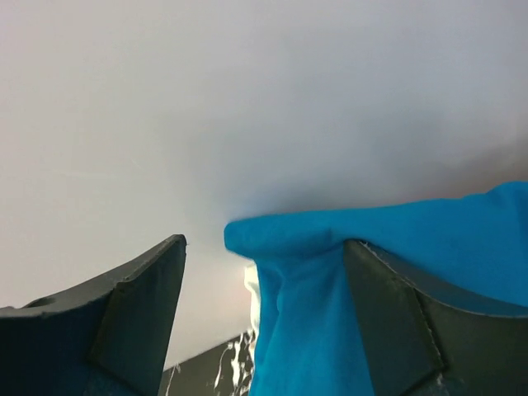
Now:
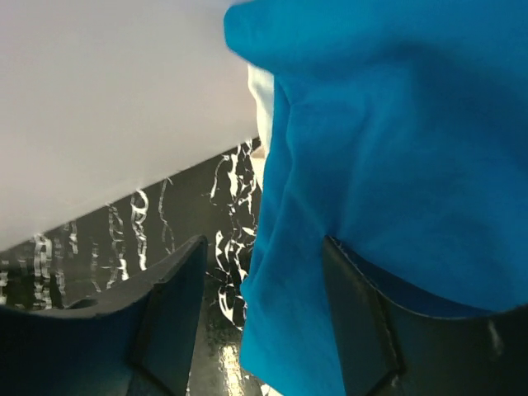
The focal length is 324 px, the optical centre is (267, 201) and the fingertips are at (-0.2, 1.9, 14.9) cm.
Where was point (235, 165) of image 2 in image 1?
[238, 353]
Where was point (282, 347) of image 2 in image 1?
out of view
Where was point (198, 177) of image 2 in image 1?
[204, 366]
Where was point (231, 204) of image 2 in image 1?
[233, 393]
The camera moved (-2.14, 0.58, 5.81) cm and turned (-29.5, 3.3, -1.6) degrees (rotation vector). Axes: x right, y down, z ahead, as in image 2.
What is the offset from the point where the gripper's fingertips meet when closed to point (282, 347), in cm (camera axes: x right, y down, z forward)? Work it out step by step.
In image 1: out of view, so can't triangulate
Depth ~ 14.0 cm
Right of the camera = (x - centre x) * depth / focal length = (282 - 267) * 14.0 / 324 = 0.6 cm
Down from the camera = (y - centre y) * depth / focal length = (347 - 201) * 14.0 / 324 = 6.3 cm
Offset = (right, down, depth) - fingertips = (0.6, 6.3, 14.0) - (-0.2, 1.9, 14.9) = (0.8, 4.4, -0.9) cm
If I closed now, would that point be between the fingertips? no
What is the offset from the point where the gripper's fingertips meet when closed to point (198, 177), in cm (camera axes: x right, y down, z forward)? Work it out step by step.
In image 1: (204, 366)
Lens distortion: small
With the camera's turn undone = (204, 366) rotated by (29.5, -3.3, 1.6) degrees = (190, 186)
Parallax in y = 186 - 177 = 9 px, too small to triangulate
Depth ~ 30.9 cm
Right of the camera = (x - centre x) * depth / focal length = (198 - 267) * 30.9 / 324 = -6.6 cm
Down from the camera = (y - centre y) * depth / focal length = (177 - 201) * 30.9 / 324 = -2.3 cm
Offset = (right, down, depth) - fingertips = (-6.6, -2.3, 30.9) - (-0.2, 1.9, 14.9) = (-6.4, -4.2, 16.0) cm
If I closed now, would that point be between the fingertips? no
